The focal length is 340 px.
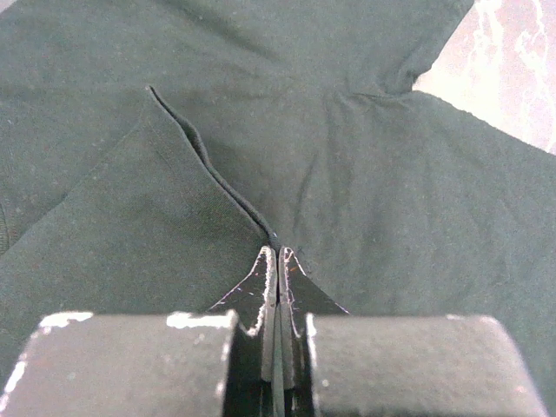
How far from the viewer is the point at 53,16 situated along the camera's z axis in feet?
0.701

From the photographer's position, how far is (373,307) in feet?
0.720

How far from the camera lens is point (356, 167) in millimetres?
232

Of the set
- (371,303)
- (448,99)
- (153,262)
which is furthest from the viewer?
(448,99)

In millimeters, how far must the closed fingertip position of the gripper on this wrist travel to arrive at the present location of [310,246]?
72

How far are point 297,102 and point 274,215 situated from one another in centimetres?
8.0

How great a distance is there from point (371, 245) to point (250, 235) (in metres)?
0.085

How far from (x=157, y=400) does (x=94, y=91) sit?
0.229 m

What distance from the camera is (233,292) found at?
97mm

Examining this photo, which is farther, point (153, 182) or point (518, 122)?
point (518, 122)

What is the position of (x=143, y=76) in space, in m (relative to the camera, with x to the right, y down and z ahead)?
(-0.089, -0.088, 0.218)

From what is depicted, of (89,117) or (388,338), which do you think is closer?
(388,338)

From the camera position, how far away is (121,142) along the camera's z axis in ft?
0.677

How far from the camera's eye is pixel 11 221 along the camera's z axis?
191 millimetres

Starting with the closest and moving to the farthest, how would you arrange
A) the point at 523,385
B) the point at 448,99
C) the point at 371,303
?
the point at 523,385 → the point at 371,303 → the point at 448,99

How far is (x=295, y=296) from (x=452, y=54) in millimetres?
257

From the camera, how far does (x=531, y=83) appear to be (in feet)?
0.881

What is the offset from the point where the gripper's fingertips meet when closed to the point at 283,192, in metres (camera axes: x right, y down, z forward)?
(0.003, -0.032, 0.072)

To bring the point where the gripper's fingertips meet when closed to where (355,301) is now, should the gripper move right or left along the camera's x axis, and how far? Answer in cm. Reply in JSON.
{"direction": "right", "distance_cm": 4.9}

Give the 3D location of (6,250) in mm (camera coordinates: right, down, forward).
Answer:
(-152, 21, 186)

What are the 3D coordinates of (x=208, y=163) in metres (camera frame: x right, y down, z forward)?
(-0.042, -0.028, 0.198)

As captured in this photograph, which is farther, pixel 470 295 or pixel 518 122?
pixel 518 122

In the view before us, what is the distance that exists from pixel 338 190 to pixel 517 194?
140 millimetres

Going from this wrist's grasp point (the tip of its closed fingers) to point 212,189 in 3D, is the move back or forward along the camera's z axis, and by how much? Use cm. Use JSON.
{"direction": "forward", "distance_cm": 4.2}

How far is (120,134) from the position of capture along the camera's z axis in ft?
0.688

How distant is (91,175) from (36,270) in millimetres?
60

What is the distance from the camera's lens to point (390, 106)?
0.798 ft
